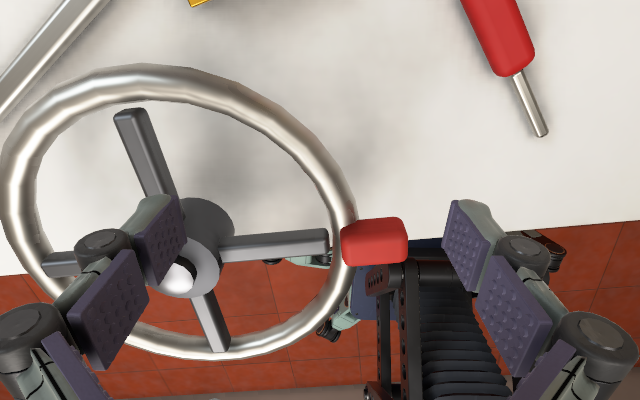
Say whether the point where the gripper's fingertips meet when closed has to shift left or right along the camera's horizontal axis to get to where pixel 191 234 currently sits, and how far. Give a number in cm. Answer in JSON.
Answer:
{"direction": "left", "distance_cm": 6.2}

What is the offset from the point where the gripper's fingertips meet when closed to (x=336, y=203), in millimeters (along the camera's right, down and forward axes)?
(10, -6, 30)

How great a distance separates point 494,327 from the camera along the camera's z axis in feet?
0.335

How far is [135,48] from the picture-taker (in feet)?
0.648

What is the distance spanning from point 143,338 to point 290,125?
0.584 ft

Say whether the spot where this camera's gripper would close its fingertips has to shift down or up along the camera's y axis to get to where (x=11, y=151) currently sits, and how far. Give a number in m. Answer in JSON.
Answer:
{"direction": "up", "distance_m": 0.030}

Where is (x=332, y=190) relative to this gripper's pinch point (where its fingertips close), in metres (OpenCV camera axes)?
(0.008, -0.013, 0.027)

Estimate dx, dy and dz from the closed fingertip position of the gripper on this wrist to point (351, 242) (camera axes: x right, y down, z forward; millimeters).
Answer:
(18, 13, 28)

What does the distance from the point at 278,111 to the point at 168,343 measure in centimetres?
17.8

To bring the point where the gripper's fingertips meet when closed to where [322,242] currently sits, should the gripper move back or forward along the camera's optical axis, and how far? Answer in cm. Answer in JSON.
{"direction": "forward", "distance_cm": 3.8}

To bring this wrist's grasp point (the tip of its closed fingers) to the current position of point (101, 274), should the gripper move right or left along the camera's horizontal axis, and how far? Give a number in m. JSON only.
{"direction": "left", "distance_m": 0.058}

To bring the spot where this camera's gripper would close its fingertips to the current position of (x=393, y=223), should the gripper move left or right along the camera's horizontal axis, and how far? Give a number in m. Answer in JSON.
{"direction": "right", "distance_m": 0.039}

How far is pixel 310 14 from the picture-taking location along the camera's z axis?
0.618 feet

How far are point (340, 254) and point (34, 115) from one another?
0.514 ft

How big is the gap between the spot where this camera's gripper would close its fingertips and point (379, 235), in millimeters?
43

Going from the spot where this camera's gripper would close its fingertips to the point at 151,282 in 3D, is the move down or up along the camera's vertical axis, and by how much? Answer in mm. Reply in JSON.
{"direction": "down", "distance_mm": 21}

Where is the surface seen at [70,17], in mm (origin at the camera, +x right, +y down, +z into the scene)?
(-132, -97, 181)

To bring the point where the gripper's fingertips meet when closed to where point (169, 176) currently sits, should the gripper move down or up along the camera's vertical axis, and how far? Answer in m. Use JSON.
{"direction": "up", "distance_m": 0.020}

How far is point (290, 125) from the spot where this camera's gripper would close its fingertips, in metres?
0.045

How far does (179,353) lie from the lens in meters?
0.231
